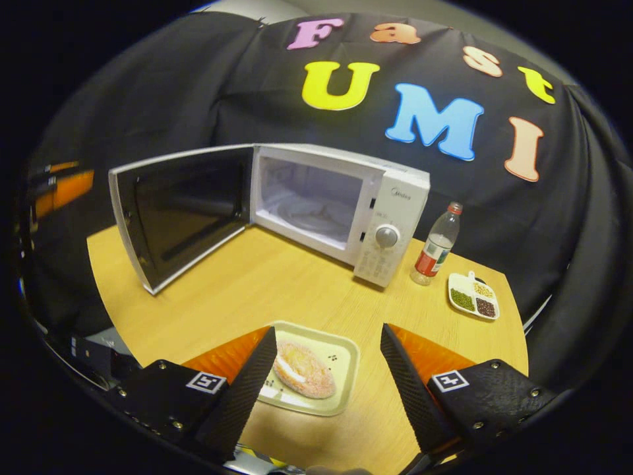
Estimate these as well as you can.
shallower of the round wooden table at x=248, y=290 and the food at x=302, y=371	The food
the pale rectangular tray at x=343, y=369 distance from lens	24 cm
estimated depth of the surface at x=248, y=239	50 cm
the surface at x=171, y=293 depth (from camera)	30 cm
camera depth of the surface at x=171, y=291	30 cm
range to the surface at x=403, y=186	30 cm
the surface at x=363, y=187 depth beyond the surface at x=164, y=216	9 cm
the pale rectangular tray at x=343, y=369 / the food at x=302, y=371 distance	7 cm
